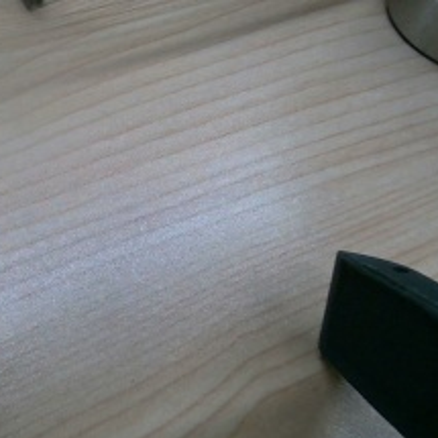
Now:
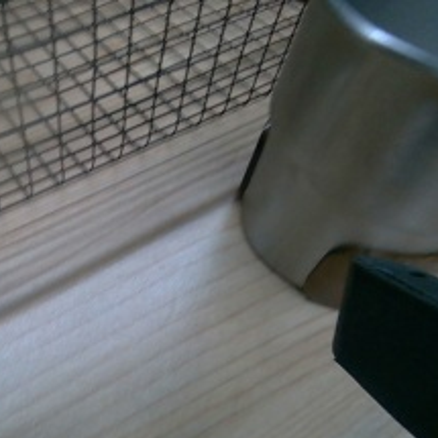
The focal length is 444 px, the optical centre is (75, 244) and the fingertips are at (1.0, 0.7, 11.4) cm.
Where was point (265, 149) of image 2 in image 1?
out of view
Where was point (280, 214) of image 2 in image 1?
out of view
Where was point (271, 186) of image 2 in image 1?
out of view
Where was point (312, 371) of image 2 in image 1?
out of view
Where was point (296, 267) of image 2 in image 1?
out of view
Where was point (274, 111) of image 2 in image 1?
out of view
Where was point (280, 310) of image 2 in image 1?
[428, 87]
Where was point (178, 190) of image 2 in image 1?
out of view
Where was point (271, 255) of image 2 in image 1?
[420, 39]
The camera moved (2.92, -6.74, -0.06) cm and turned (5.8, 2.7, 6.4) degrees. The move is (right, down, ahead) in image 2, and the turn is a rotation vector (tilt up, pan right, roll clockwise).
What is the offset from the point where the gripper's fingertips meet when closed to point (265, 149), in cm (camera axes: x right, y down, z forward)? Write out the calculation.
In image 1: out of view, so can't triangulate
Depth ≈ 13.5 cm
Right of the camera = (x - centre x) × depth / focal length = (265 - 75) × 13.5 / 444 = 5.8 cm
Down from the camera = (y - centre y) × depth / focal length = (149 - 244) × 13.5 / 444 = -2.9 cm
Offset = (right, down, depth) - fingertips = (5.8, -2.9, 13.5) - (1.0, 0.7, 11.4) = (4.8, -3.6, 2.1) cm
If I closed now, would that point be between the fingertips? no
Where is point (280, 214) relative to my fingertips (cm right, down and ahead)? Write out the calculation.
In image 1: out of view, so can't triangulate
Depth ≈ 13.5 cm
Right of the camera = (x - centre x) × depth / focal length = (280 - 75) × 13.5 / 444 = 6.2 cm
Down from the camera = (y - centre y) × depth / focal length = (214 - 244) × 13.5 / 444 = -0.9 cm
Offset = (right, down, depth) - fingertips = (6.2, -0.9, 13.5) - (1.0, 0.7, 11.4) = (5.2, -1.6, 2.1) cm
If I closed now, would that point be between the fingertips? no
